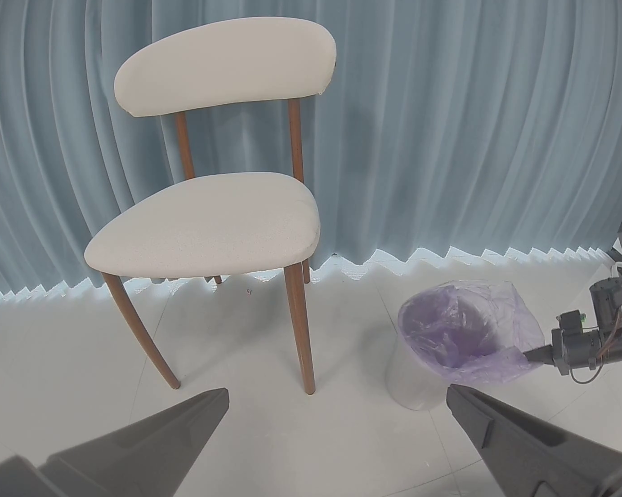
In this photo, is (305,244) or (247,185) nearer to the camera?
(305,244)

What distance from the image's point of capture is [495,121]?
2.131 ft

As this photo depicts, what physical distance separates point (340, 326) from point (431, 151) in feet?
2.25

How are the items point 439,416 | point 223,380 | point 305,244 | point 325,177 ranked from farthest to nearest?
point 325,177 → point 223,380 → point 439,416 → point 305,244

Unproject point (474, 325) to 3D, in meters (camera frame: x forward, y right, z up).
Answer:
(0.464, 0.397, -0.180)

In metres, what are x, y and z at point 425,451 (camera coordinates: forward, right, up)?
(0.394, 0.271, -0.487)

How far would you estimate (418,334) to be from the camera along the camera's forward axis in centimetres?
44.8

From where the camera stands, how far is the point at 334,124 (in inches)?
26.17

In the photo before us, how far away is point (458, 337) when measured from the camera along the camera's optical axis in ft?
1.56

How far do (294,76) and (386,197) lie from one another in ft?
1.62

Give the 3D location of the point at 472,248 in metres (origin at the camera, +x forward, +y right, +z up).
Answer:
(1.008, 0.800, 0.019)

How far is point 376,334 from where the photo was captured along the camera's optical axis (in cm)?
71.6

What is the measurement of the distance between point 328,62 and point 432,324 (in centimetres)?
64.8

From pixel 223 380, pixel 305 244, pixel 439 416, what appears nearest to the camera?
pixel 305 244

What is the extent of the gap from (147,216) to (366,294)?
0.75 m

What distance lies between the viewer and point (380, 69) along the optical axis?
23.18 inches

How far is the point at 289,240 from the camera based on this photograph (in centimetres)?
33.2

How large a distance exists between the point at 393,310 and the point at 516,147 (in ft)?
2.76

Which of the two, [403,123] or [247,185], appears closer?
[247,185]

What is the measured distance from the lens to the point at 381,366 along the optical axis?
61.5 cm

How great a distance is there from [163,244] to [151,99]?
0.39 m

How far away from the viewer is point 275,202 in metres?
0.43
